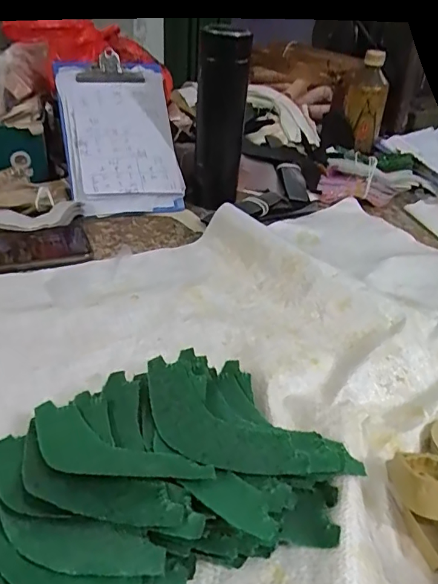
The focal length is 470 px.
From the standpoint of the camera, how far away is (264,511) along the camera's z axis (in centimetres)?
25.1

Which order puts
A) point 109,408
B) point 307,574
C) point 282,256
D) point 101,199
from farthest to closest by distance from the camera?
point 101,199
point 282,256
point 109,408
point 307,574

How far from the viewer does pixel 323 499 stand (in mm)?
292

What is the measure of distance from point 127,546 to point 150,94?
60.7cm

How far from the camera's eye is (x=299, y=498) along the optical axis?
290mm

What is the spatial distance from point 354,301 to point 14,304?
332mm

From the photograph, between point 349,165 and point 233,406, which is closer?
point 233,406

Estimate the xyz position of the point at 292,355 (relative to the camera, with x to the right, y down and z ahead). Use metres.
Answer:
(0.067, 0.057, 0.424)

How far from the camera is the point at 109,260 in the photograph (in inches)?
21.04

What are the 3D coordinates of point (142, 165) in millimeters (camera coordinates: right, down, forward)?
(-106, -176, 649)

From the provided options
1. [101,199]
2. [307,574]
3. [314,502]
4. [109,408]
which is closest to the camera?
[307,574]

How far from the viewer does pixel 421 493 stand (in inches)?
11.46

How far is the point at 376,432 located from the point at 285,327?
0.139m

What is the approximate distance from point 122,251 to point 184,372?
10.45 inches

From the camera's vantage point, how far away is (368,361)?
0.412 metres

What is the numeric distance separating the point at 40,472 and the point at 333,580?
17.7 centimetres

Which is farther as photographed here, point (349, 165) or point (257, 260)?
point (349, 165)

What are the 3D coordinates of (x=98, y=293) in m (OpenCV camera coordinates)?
(-0.122, 0.002, 0.475)

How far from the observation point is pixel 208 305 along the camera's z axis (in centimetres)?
47.8

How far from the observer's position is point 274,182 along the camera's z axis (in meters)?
0.741

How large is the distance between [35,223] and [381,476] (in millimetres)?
461

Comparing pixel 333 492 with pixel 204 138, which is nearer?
pixel 333 492

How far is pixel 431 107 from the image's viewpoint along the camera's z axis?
3.132 feet
